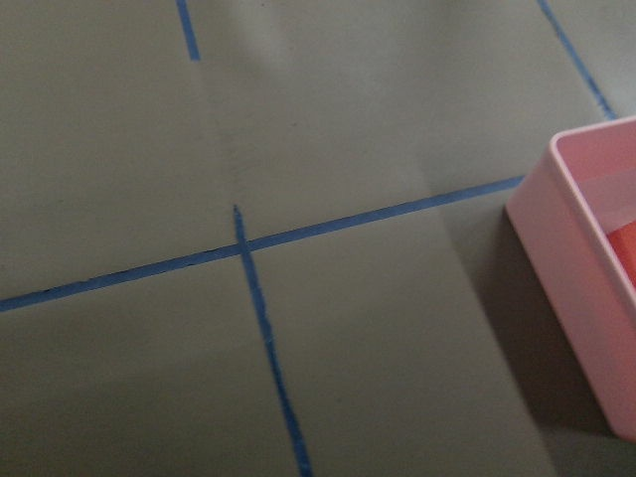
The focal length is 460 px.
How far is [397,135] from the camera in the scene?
450mm

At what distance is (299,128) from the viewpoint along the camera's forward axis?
0.44 metres

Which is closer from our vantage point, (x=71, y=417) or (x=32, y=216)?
(x=71, y=417)

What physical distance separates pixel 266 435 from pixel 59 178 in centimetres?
28.4

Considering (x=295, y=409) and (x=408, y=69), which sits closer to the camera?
(x=295, y=409)

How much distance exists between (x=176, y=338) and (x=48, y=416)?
106mm

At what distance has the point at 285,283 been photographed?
1.283 ft

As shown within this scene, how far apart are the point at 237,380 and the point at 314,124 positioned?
0.803ft

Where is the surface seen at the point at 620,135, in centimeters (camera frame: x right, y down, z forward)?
(24.1, -8.4, 36.7)

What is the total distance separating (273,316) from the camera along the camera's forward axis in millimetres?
381

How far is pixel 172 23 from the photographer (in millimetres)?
476

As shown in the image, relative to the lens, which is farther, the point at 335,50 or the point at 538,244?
the point at 335,50

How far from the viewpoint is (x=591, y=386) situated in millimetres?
375

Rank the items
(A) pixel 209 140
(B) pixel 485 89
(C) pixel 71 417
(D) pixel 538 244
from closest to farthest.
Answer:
(C) pixel 71 417, (D) pixel 538 244, (A) pixel 209 140, (B) pixel 485 89

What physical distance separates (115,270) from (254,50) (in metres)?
0.26

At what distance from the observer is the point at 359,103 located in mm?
459

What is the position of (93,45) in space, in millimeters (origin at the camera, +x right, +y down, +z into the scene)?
(-224, -195, 460)

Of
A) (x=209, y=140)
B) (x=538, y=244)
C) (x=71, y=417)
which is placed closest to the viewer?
(x=71, y=417)

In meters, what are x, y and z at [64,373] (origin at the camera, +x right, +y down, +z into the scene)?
(-0.195, 0.101, 0.354)

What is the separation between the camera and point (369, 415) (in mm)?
360

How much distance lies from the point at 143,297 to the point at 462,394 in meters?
0.27

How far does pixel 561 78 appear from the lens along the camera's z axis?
0.49 m

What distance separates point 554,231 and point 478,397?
0.478 ft
